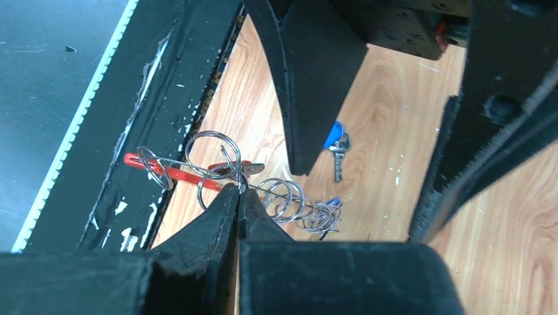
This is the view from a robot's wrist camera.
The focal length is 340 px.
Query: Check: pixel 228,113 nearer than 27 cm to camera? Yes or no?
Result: no
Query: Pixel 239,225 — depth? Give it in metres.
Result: 0.100
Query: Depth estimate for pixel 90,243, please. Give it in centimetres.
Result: 33.0
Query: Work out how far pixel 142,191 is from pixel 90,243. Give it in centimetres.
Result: 7.3
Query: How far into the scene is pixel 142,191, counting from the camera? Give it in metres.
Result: 0.344
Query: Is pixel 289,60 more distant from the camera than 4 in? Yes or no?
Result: yes
